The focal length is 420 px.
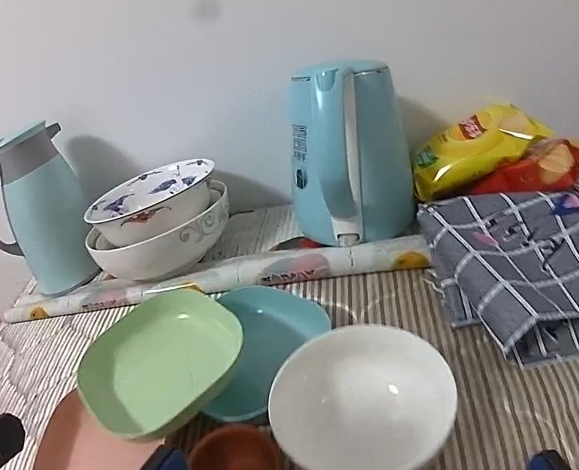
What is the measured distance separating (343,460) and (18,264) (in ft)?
2.493

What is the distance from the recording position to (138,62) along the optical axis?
54.4 centimetres

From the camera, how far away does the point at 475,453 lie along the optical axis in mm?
250

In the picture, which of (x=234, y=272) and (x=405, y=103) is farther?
(x=405, y=103)

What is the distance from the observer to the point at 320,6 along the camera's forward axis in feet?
1.623

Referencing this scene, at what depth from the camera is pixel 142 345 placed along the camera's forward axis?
0.372 metres

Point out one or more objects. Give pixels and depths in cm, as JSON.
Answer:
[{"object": "plain white bowl", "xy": [362, 405], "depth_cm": 29.0}]

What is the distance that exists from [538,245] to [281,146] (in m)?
0.369

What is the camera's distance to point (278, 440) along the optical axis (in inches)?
9.18

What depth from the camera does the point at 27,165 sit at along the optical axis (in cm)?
49.1

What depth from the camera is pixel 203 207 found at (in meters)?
0.518

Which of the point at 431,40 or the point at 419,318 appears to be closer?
the point at 419,318

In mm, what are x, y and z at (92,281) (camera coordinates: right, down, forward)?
(-293, 54, 577)

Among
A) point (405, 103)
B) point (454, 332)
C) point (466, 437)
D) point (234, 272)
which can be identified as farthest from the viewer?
point (405, 103)

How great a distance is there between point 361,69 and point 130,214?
0.284 meters

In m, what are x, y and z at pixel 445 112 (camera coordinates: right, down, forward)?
(0.207, -0.181, 0.547)

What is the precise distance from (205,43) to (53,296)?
410mm

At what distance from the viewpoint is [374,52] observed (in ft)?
1.704
